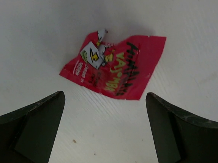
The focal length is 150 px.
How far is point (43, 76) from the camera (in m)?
0.180
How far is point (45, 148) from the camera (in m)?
0.108
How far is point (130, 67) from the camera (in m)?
0.148
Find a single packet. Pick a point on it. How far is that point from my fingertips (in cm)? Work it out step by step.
Where the fingertips would meet: at (104, 95), depth ≈ 14.9 cm
Single packet: at (114, 67), depth ≈ 14.3 cm
Ahead = object depth - fingertip depth = 14.3 - 14.9 = -0.6 cm
Right of the fingertips ≈ 1.0 cm
Down from the fingertips ≈ -2.7 cm
Total distance = √(ahead² + right² + down²) = √((-0.6)² + 1.0² + (-2.7)²) = 2.9 cm
